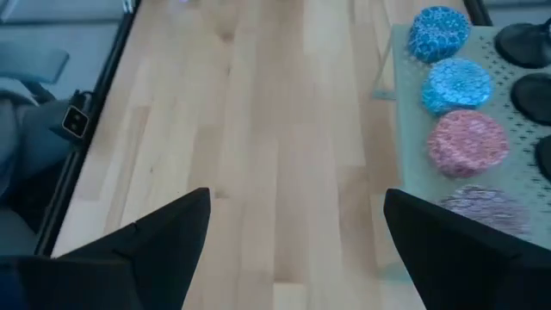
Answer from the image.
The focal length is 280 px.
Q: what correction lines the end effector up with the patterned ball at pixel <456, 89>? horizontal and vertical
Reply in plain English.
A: Approximately 17.4 cm right and 1.6 cm up.
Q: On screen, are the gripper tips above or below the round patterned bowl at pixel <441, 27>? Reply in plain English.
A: In the frame, the gripper tips are below the round patterned bowl at pixel <441, 27>.
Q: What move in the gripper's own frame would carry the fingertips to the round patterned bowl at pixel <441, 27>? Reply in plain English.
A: 17.9 cm right, 7.9 cm up and 25.1 cm forward, relative to the hand.
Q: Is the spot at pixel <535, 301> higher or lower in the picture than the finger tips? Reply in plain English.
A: The spot at pixel <535, 301> is lower in the picture.
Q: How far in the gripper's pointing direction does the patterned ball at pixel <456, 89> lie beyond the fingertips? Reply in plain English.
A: Estimated 19.1 cm.
